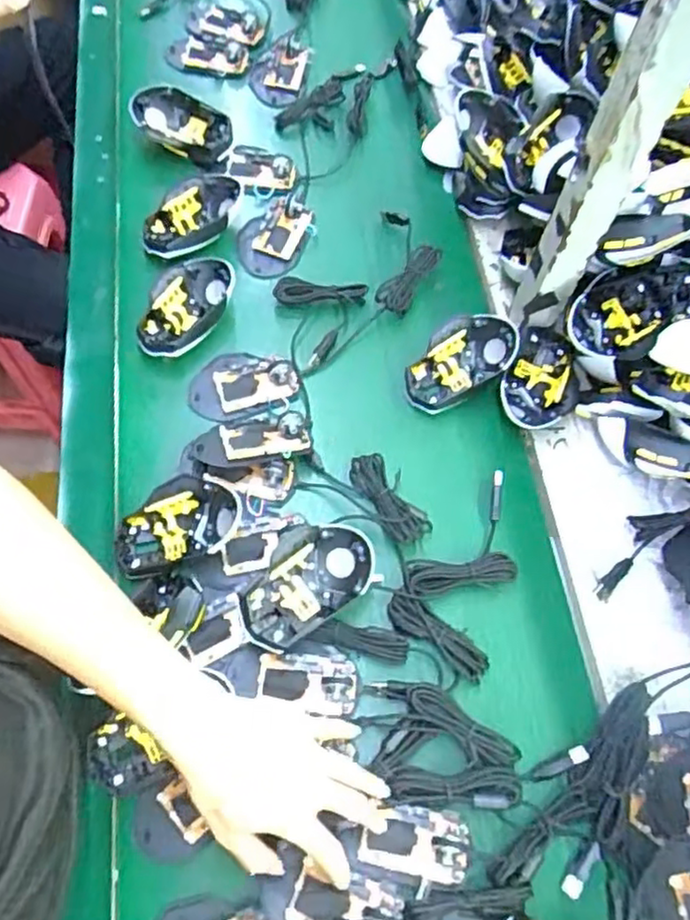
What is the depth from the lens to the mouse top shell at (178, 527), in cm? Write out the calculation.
Edges: (118, 565), (239, 497)
True size across the line of sight: about 12.3 cm
Apparent size = sqrt((239 - 118)^2 + (565 - 497)^2) = 139 px
Focal length: about 670 px
Distance = focal length * true size / apparent size = 670 * 12.3 / 139 = 59.3 cm
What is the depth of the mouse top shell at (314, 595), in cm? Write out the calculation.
Edges: (245, 628), (367, 538)
True size across the line of sight: about 12.8 cm
Apparent size = sqrt((367 - 245)^2 + (628 - 538)^2) = 152 px
Distance = focal length * true size / apparent size = 670 * 12.8 / 152 = 56.4 cm
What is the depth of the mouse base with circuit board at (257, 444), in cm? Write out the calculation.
Edges: (188, 453), (309, 431)
True size across the line of sight: about 11.7 cm
Apparent size = sqrt((309 - 188)^2 + (453 - 431)^2) = 123 px
Distance = focal length * true size / apparent size = 670 * 11.7 / 123 = 63.7 cm
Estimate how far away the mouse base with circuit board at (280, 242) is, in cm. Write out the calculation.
Edges: (242, 267), (311, 210)
True size across the line of sight: about 10.0 cm
Apparent size = sqrt((311 - 242)^2 + (267 - 210)^2) = 89 px
Distance = focal length * true size / apparent size = 670 * 10.0 / 89 = 75.3 cm
